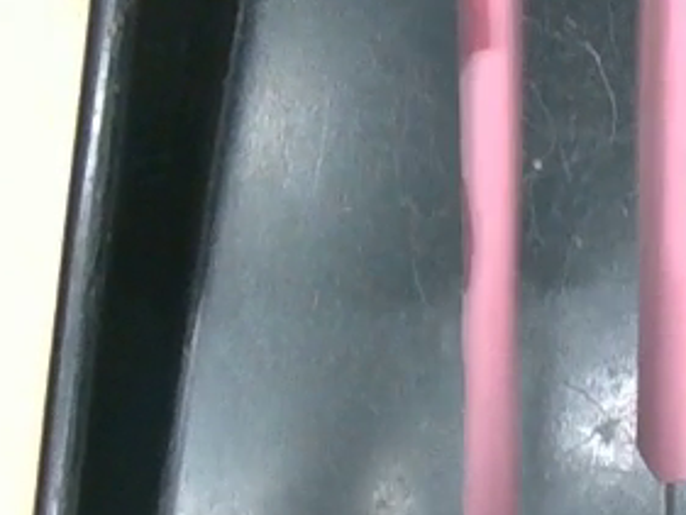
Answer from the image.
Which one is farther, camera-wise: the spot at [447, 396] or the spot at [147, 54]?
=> That's the spot at [447, 396].
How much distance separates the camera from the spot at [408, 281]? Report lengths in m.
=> It's 0.191 meters away.
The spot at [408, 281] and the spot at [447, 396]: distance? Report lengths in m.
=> It comes to 0.023 meters.
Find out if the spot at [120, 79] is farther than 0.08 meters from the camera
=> yes
